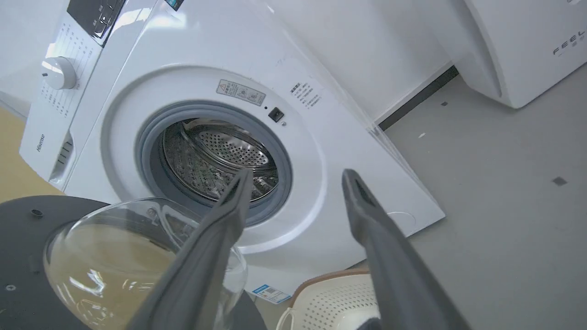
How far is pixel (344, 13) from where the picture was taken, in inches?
Maybe 29.5 in.
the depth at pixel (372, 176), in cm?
It's about 47.1 cm away.
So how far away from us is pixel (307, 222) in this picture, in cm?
56.1 cm or so.
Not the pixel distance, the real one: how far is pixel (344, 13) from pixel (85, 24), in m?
Roughly 0.701 m.
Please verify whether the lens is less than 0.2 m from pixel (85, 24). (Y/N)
N
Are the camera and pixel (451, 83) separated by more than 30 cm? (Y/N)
Y
